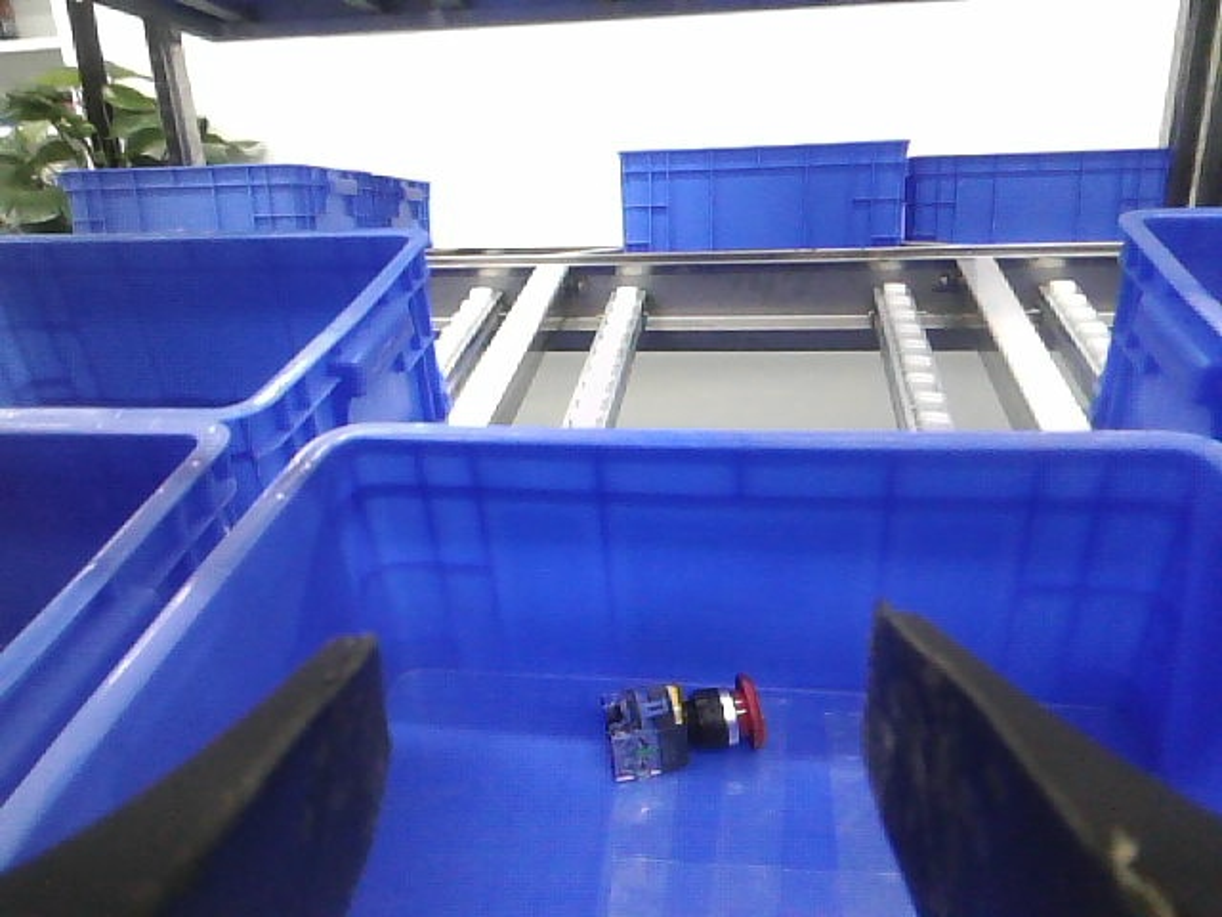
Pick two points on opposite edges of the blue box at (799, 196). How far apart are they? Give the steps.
True span ~ 42.6 cm
Endpoints: (622, 204), (901, 193)
Span in pixels = sqrt((901 - 622)**2 + (204 - 193)**2) = 279 px
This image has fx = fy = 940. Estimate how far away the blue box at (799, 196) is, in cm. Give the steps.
Distance from the camera = focal length * true span / span in pixels = 940 * 42.6 / 279 = 143.5 cm
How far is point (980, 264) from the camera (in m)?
1.06
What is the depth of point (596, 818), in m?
0.46
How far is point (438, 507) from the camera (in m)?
0.49
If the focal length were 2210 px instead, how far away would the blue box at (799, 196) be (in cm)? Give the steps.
Distance from the camera = focal length * true span / span in pixels = 2210 * 42.6 / 279 = 337.4 cm
